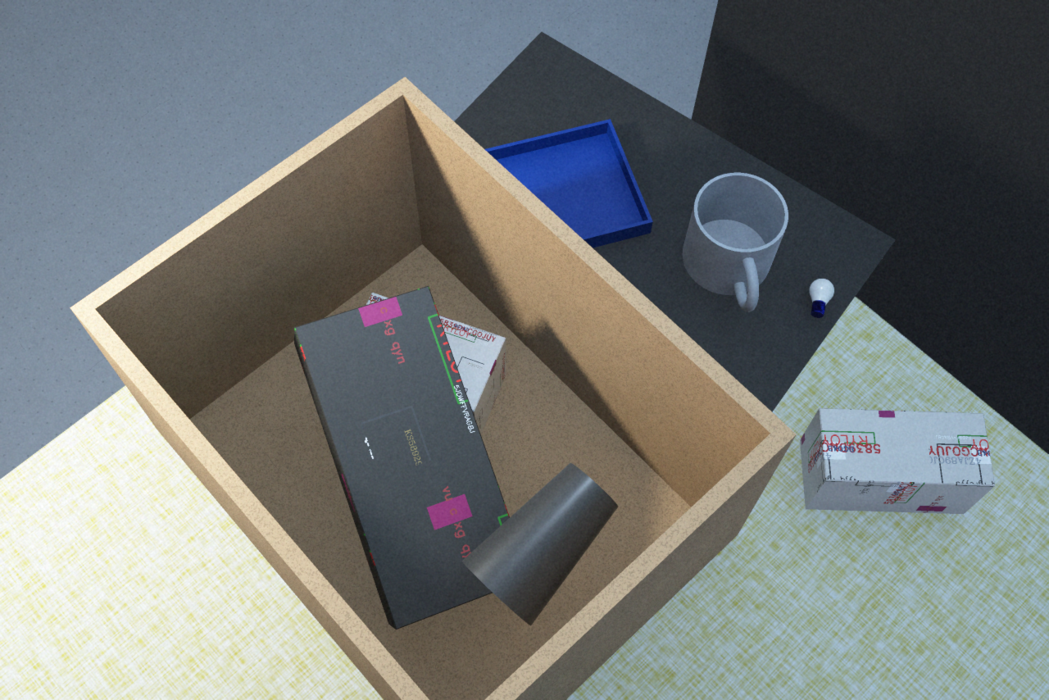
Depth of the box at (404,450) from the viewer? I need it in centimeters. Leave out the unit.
86.6
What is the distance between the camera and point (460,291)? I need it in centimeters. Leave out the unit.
105.5
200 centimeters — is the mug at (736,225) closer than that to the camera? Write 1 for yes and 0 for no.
1
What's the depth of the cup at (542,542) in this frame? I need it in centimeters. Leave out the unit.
80.6
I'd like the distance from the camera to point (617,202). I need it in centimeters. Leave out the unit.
110.0
